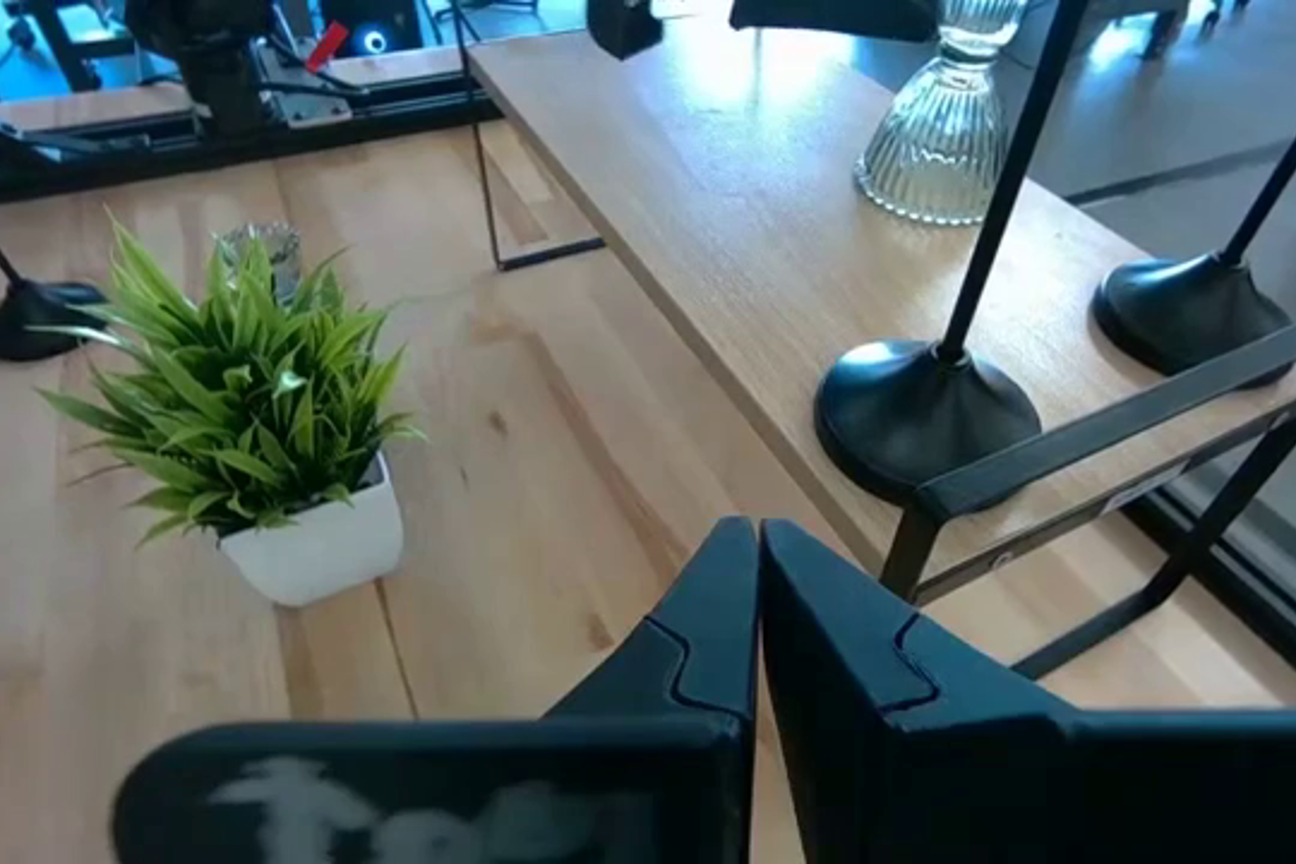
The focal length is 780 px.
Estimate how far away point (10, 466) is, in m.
0.394
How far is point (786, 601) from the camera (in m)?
0.086
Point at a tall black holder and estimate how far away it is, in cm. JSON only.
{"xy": [1177, 310], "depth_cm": 26.4}
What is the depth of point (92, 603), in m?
0.343
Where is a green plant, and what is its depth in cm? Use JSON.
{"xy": [238, 416], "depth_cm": 27.5}
